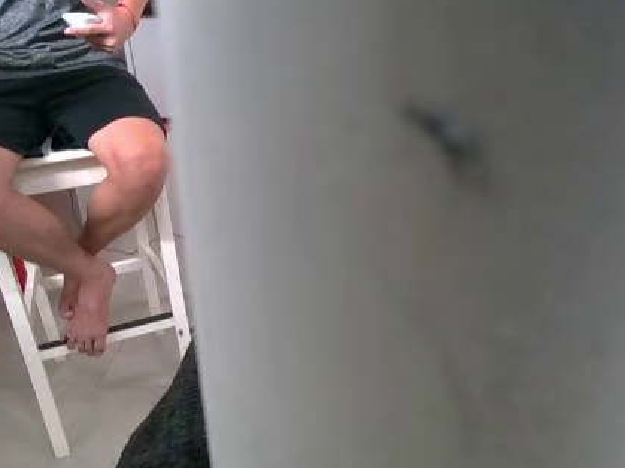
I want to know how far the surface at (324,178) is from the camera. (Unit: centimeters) 3.9 cm or so.
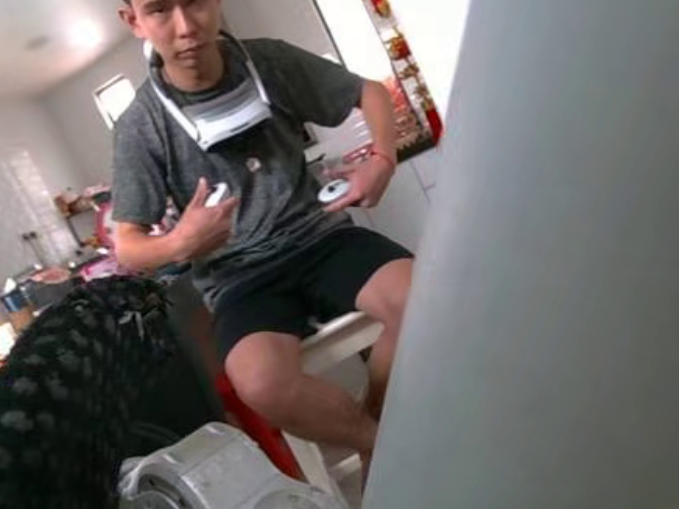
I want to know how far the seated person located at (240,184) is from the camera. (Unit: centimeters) 132.4 cm or so.
